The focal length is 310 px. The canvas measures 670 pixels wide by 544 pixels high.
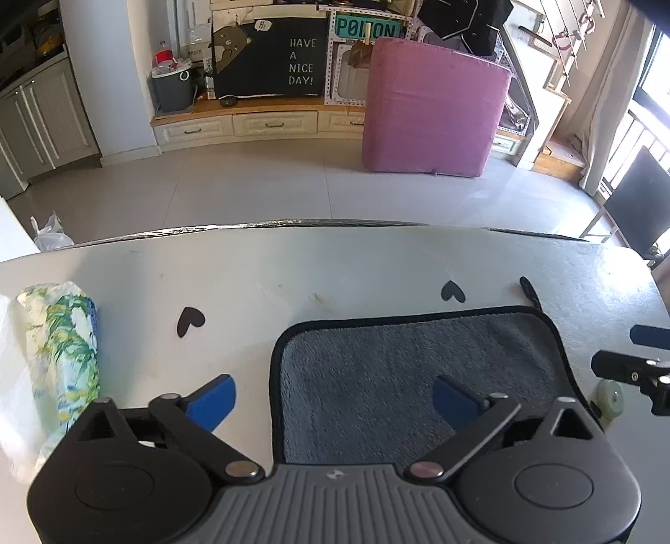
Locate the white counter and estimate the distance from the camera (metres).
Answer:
(335, 267), 0.310 metres

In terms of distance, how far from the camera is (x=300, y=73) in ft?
4.450

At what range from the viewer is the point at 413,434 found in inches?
8.86

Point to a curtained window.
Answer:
(648, 96)

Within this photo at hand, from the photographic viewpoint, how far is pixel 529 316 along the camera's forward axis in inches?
11.42

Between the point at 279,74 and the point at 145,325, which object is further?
the point at 279,74

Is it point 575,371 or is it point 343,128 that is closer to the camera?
point 575,371

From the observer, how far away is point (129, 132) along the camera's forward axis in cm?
138.4

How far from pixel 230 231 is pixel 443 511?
0.331 meters

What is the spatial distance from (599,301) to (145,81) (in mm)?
2094

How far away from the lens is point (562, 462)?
0.167 ft

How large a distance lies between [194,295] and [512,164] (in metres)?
2.399

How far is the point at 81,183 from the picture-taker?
143.3cm

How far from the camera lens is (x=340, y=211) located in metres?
1.408

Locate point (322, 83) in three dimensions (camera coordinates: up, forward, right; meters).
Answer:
(1.222, 1.416, -0.065)

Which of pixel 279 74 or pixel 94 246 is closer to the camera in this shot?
pixel 94 246

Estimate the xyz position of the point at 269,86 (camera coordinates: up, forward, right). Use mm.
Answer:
(1220, 1414, -361)

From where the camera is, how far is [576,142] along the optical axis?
1859 mm

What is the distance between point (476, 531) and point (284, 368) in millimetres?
210
